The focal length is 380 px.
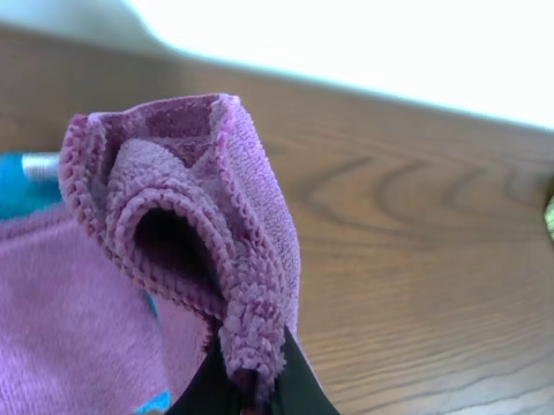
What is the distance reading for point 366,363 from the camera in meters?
0.33

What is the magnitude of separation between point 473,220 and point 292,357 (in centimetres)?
43.9

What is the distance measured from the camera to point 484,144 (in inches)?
19.54

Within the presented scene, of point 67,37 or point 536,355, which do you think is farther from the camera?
point 536,355

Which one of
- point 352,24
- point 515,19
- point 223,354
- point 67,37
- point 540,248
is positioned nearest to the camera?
point 223,354

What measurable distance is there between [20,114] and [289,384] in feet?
0.79

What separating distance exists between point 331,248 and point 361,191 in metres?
0.07

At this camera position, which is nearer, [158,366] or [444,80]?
[158,366]

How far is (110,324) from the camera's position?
0.21m

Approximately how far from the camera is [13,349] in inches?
7.20

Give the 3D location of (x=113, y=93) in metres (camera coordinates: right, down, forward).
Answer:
(-0.114, -0.079, 0.254)

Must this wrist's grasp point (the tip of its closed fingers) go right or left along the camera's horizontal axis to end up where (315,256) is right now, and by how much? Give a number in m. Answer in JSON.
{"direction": "right", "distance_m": 0.039}

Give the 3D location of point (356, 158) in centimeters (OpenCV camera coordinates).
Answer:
(7.5, -4.7, 36.7)

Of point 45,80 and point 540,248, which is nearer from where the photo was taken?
point 45,80

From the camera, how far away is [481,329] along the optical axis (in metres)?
0.42

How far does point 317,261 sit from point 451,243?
0.18 meters

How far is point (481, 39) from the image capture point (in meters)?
0.36

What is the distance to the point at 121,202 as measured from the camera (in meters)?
0.09

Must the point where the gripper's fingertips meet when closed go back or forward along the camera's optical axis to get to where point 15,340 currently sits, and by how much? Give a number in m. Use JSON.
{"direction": "forward", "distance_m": 0.089}

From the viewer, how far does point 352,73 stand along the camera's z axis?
0.38m

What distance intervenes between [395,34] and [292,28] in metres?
0.10

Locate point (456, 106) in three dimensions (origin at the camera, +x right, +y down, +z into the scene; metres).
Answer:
(0.223, -0.126, 0.481)

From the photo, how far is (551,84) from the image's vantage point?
19.49 inches

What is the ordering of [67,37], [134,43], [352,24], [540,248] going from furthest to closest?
1. [540,248]
2. [352,24]
3. [134,43]
4. [67,37]

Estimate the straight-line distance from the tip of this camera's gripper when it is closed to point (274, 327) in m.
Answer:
0.02

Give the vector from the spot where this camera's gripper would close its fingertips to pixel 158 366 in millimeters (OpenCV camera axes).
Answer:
(-63, 61, 123)

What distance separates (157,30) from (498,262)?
1.455ft
